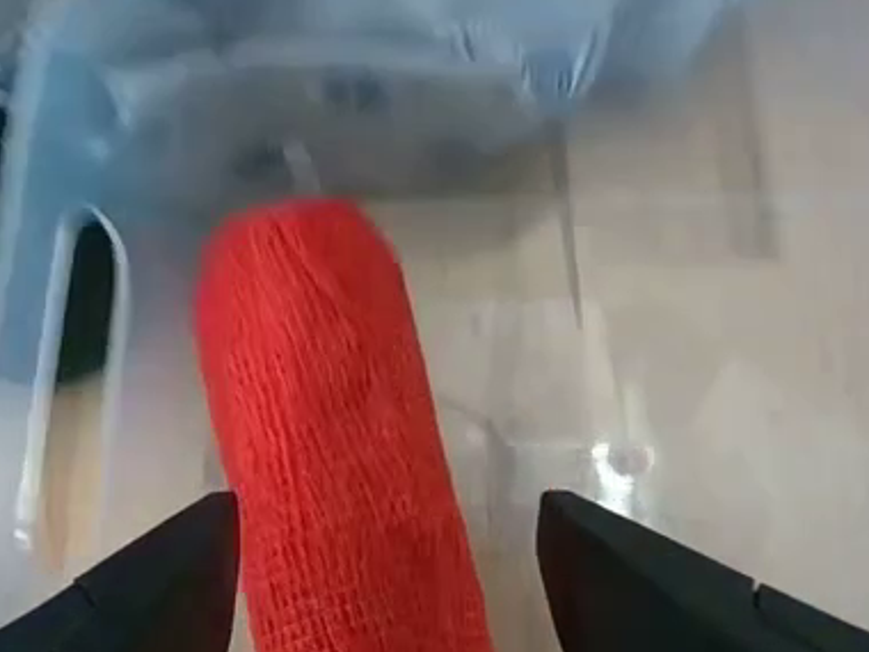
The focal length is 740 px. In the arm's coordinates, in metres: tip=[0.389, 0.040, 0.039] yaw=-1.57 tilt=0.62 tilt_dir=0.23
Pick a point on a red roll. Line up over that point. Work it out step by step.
Red roll: pixel (344, 520)
Spot straight below the gripper: (398, 521)
Gap right in the picture ≈ -0.009 m
Gap up in the picture ≈ 0.000 m
Picture right, in the arm's axes = (cos(yaw), sin(yaw)) = (cos(-1.57), sin(-1.57)) = (0.001, -1.000)
Picture up, in the arm's axes = (-sin(yaw), cos(yaw)) = (1.000, 0.001)
Move = gap right · picture right + gap up · picture up = -0.009 · (0.001, -1.000) + 0.000 · (1.000, 0.001) = (0.000, 0.009) m
Target = tip + move = (0.389, 0.040) + (0.000, 0.009) = (0.389, 0.049) m
Length of the move = √(0.000² + 0.009²) = 0.009 m
Lined up already (within 0.02 m)? 0.009 < 0.02, so yes
